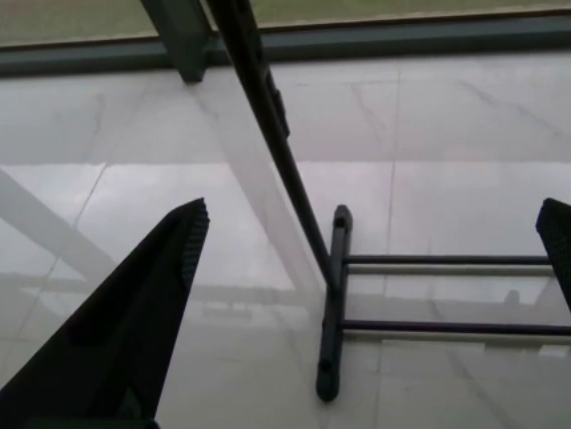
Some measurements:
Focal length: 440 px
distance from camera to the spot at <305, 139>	112.2 centimetres
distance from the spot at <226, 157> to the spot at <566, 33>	94.1 centimetres
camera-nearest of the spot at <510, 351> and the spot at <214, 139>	the spot at <510, 351>
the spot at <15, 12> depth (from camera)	144.1 centimetres
